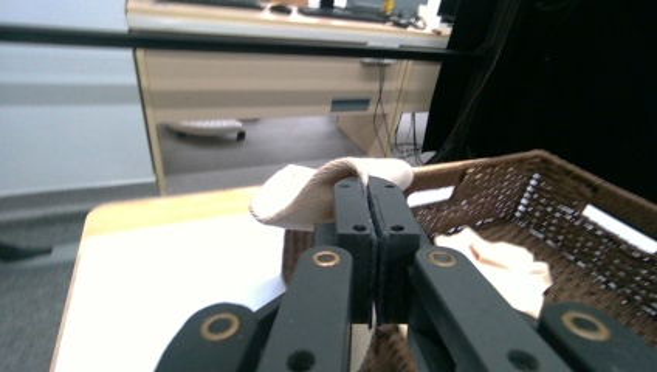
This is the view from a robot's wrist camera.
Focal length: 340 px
(1) Need the closer of pixel [185, 130] and pixel [236, 36] to the camera.
Solution: pixel [236, 36]
(2) Quick one: pixel [536, 144] or pixel [358, 110], which is farther out from the camera?
Solution: pixel [358, 110]
(3) Work out how far pixel [471, 137] is from the camera's viewpoint.
Solution: around 166 centimeters
(4) Estimate the camera's range to pixel [127, 203].
Solution: around 47 centimeters
(5) How far is pixel [536, 144] located from pixel [471, 137]?
Solution: around 28 centimeters
(6) how far away is pixel [10, 101] from the camera in this shot
Solution: around 112 centimeters
